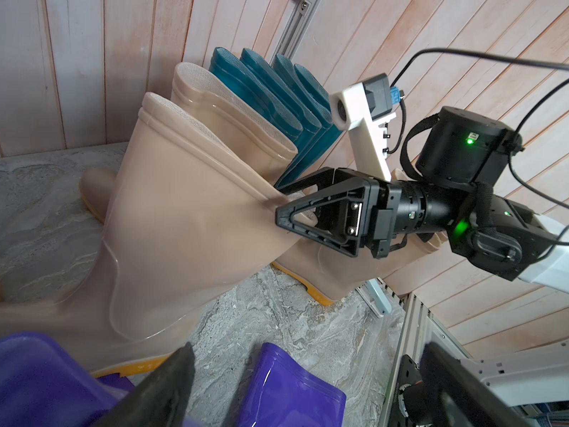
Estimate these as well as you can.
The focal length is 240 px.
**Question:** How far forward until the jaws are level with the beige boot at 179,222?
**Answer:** about 11 centimeters

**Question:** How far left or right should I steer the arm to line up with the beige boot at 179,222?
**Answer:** left by 10 centimeters

